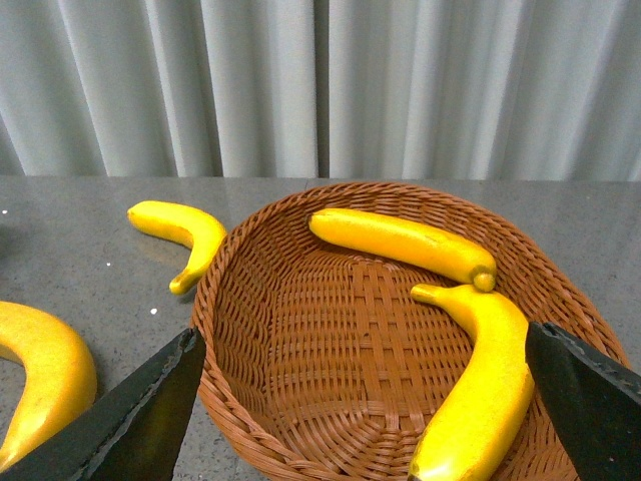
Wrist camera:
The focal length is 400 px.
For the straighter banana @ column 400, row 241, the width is 4 centimeters.
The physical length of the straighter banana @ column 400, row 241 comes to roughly 18 centimeters.
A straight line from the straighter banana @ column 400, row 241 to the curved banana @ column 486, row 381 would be 17 centimeters long.
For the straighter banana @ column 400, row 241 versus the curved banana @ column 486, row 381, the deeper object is the straighter banana.
